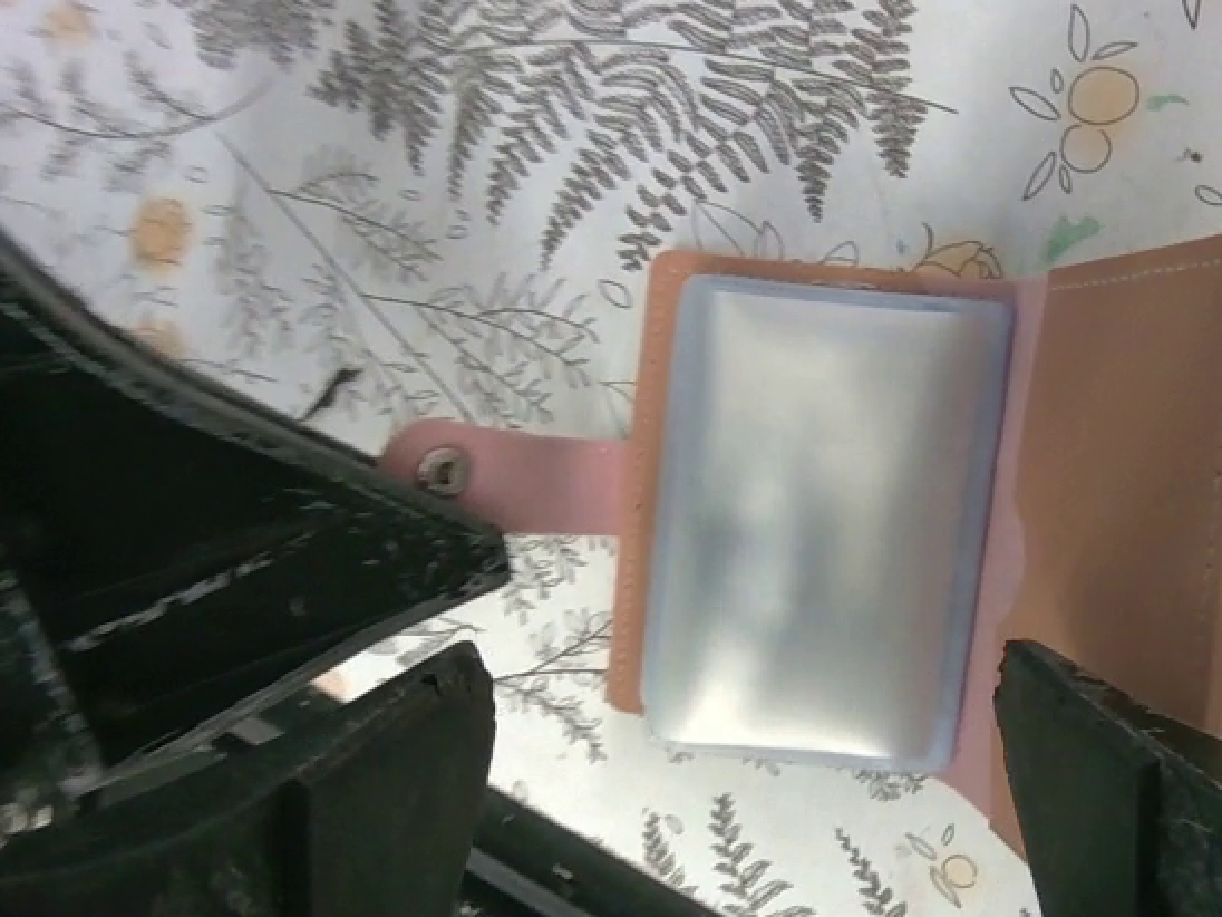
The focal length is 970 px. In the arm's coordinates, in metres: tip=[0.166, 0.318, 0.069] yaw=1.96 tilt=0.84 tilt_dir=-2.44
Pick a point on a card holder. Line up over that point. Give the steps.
Card holder: pixel (790, 547)
Going straight down, the gripper lands at: (830, 615)
Error right in the image ≈ -0.007 m
Error up in the image ≈ 0.014 m
Image right, in the arm's axes = (cos(yaw), sin(yaw)) = (cos(1.96), sin(1.96)) = (-0.379, 0.925)
Image up, in the arm's axes = (-sin(yaw), cos(yaw)) = (-0.925, -0.379)
Move = error right * image right + error up * image up = -0.007 * (-0.379, 0.925) + 0.014 * (-0.925, -0.379) = (-0.010, -0.012) m
Goal = tip + move = (0.166, 0.318) + (-0.010, -0.012) = (0.156, 0.306) m
Distance to move = sqrt((-0.010)^2 + (-0.012)^2) = 0.016 m
Lined up before the move (within 0.02 m)? 0.016 < 0.02, so yes
